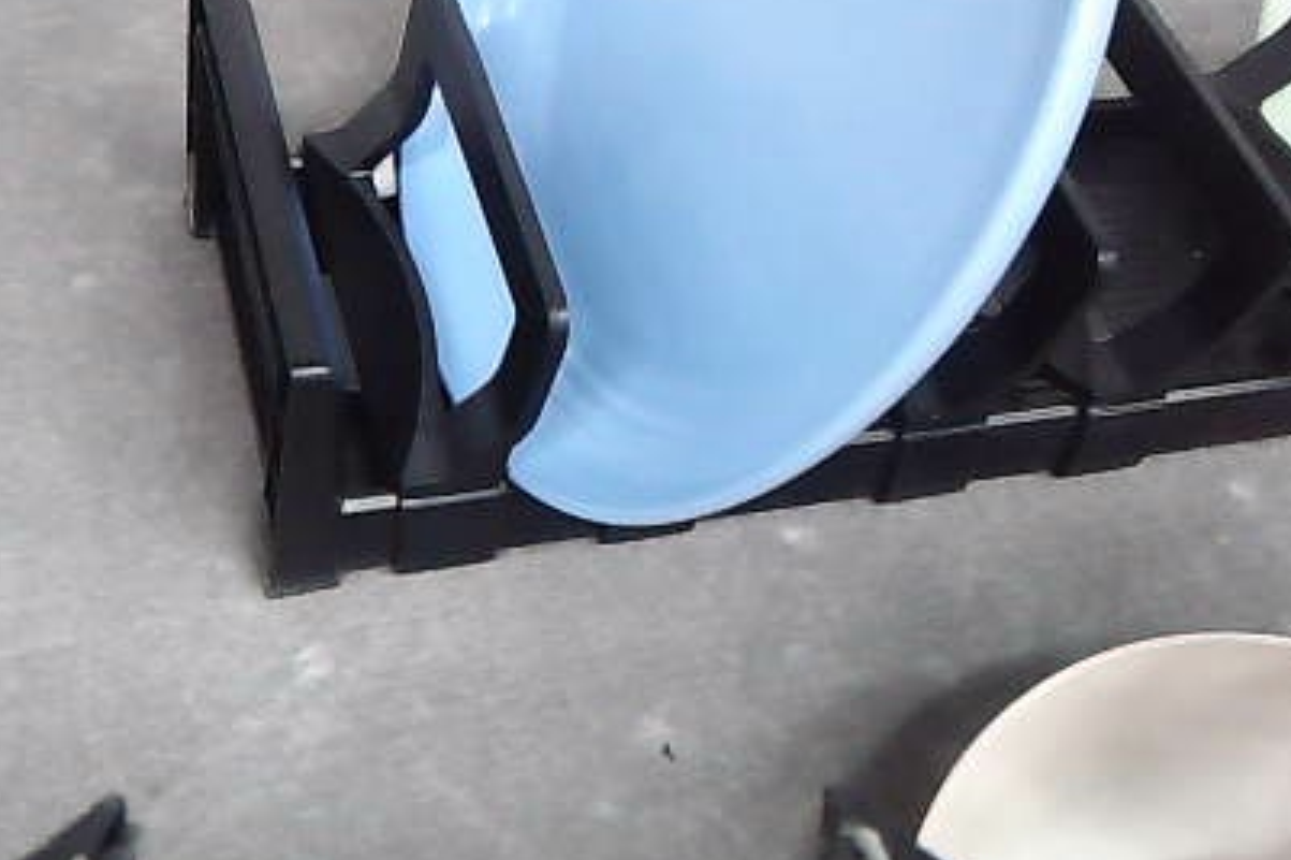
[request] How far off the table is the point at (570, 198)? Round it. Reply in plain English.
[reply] It's 4 cm up.
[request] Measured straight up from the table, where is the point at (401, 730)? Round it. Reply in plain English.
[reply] It's 0 cm up.
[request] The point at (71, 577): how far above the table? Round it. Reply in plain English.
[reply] Its height is 0 cm.
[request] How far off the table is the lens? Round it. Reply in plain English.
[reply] It's 29 cm up.
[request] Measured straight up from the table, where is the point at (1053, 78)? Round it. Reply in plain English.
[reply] Its height is 15 cm.
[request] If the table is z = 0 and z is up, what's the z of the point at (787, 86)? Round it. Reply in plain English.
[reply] Its height is 10 cm.
